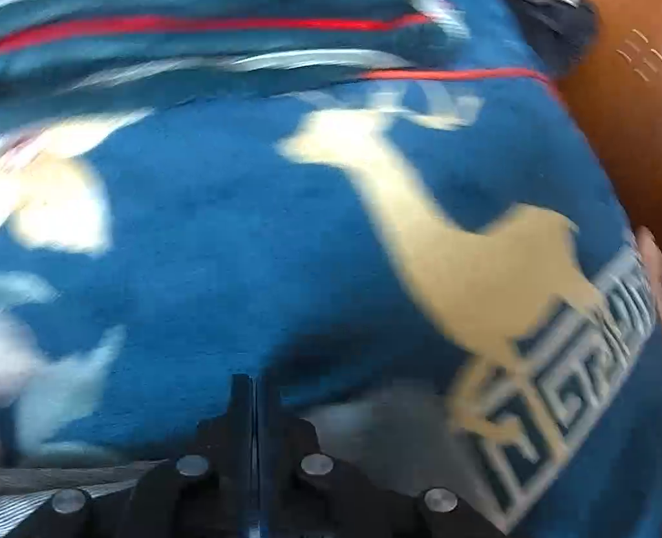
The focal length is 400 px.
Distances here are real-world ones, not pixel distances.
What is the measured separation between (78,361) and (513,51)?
42.0 cm

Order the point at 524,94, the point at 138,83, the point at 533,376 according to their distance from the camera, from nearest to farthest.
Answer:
the point at 138,83
the point at 533,376
the point at 524,94

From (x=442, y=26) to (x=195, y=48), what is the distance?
0.186 m

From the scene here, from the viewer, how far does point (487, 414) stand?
0.525 ft

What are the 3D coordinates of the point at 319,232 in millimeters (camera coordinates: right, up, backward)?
(-4, 15, -159)

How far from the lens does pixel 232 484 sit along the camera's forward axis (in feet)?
0.245

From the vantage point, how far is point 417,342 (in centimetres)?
15.8

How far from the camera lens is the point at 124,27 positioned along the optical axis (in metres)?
0.144

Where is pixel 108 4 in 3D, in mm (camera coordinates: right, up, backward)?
(-96, 128, -135)

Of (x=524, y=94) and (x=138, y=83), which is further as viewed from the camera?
(x=524, y=94)

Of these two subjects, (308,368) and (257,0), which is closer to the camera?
(308,368)

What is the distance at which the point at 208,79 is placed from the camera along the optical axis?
16.5 cm

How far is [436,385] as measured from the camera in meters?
0.155

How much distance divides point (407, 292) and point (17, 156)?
174 mm

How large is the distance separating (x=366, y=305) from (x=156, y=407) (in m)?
0.086

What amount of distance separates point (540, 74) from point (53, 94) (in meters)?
0.406

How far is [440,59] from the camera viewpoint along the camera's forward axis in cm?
24.7

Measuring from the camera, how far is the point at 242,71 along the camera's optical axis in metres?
0.173

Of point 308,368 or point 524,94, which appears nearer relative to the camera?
point 308,368

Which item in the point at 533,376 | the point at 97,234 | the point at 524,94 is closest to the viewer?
the point at 97,234

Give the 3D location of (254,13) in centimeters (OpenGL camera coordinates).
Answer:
(-3.3, 13.1, -17.1)

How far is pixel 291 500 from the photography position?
74 mm
